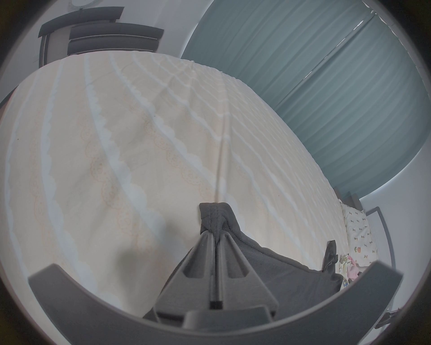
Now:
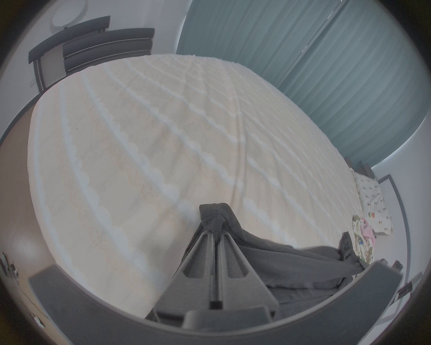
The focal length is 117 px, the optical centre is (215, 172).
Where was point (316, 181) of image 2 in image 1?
[311, 229]
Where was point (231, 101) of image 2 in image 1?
[219, 119]
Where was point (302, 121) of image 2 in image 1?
[298, 150]
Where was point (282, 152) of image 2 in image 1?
[276, 198]
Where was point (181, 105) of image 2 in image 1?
[142, 117]
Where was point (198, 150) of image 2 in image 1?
[139, 205]
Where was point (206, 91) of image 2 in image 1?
[189, 101]
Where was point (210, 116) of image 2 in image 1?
[181, 139]
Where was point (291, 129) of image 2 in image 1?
[289, 161]
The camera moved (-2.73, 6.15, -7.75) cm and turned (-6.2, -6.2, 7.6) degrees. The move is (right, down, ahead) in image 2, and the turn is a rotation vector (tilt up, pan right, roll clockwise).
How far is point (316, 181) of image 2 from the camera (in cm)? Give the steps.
Same point in image 1: (311, 229)
Lens distortion: too large to triangulate
Depth by eye: about 29.1 cm
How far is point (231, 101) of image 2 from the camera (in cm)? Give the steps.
Same point in image 1: (219, 119)
Lens distortion: too large to triangulate
Depth by eye: about 29.6 cm
